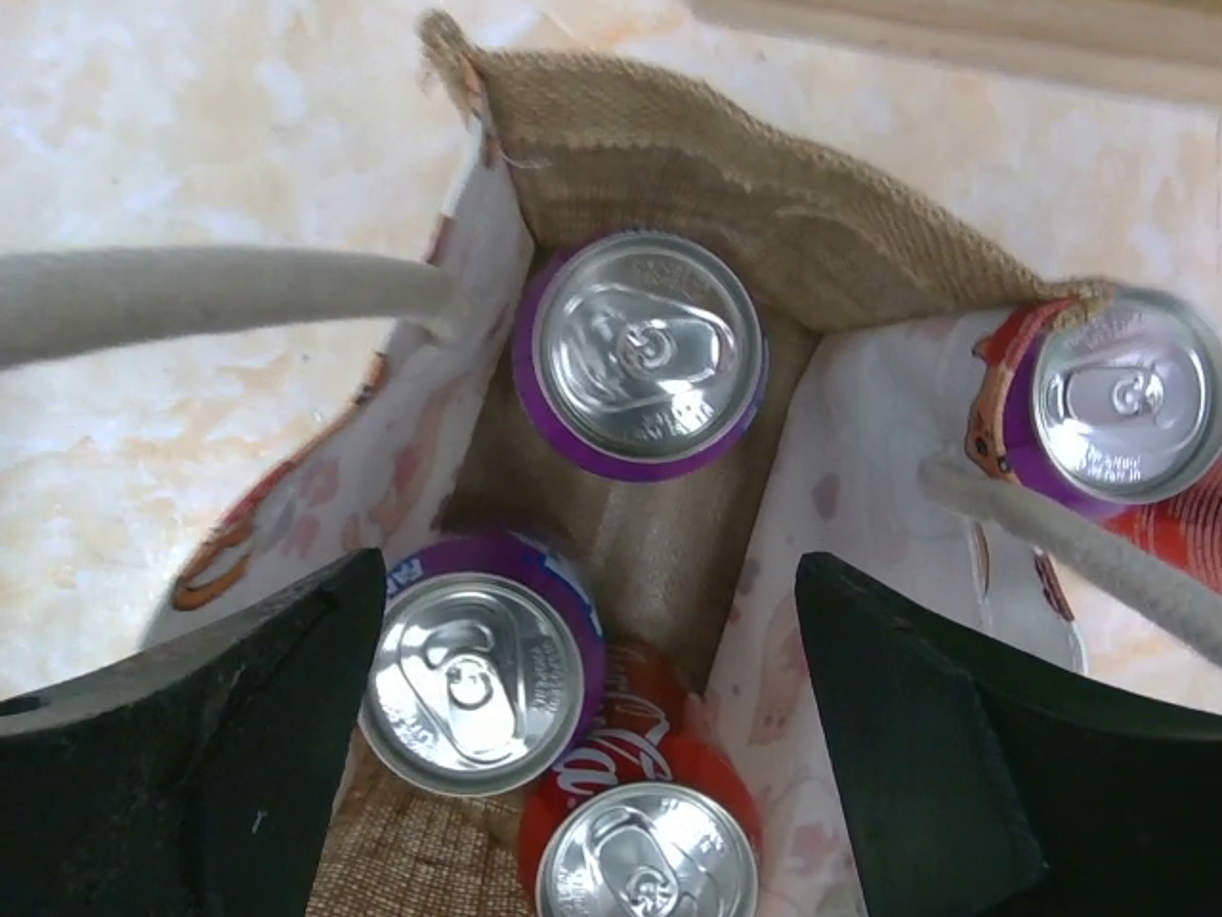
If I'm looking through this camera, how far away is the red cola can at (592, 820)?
It's roughly 17.8 centimetres from the lens.
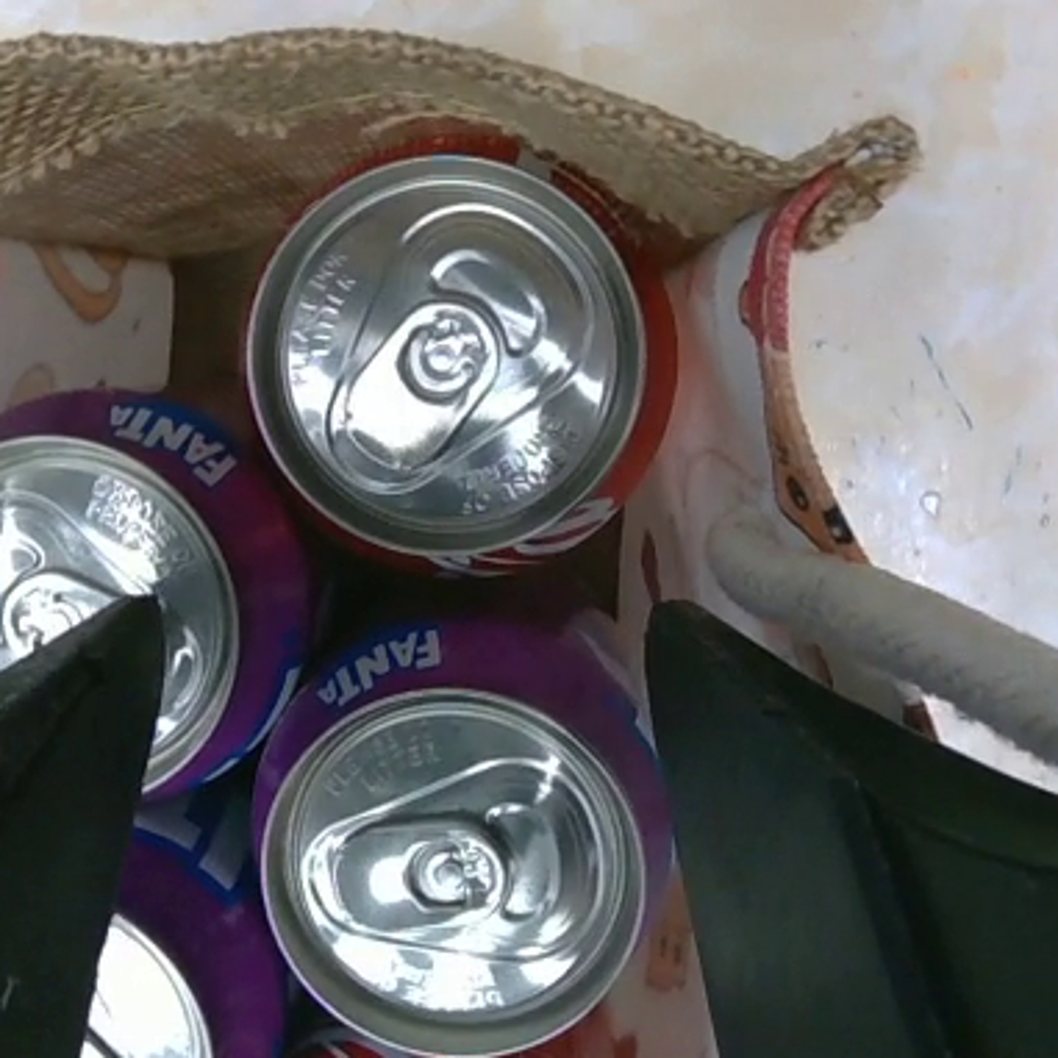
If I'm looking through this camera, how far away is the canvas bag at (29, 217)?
It's roughly 15.8 centimetres from the lens.
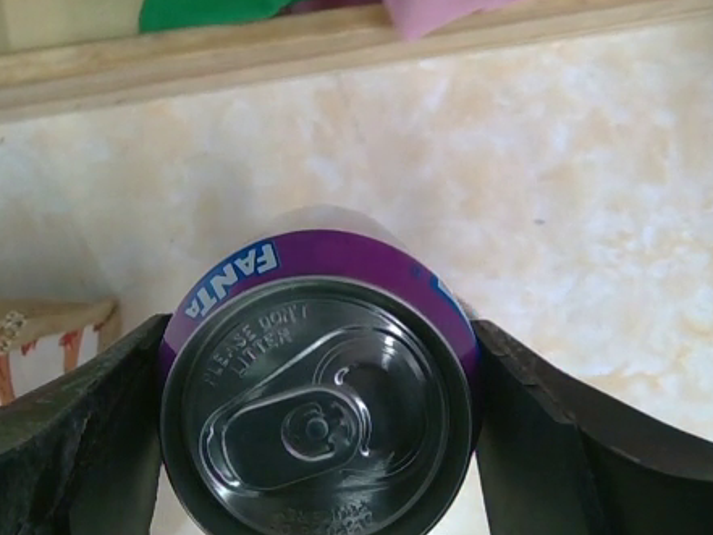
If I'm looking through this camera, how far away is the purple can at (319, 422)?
It's roughly 11.0 centimetres from the lens.
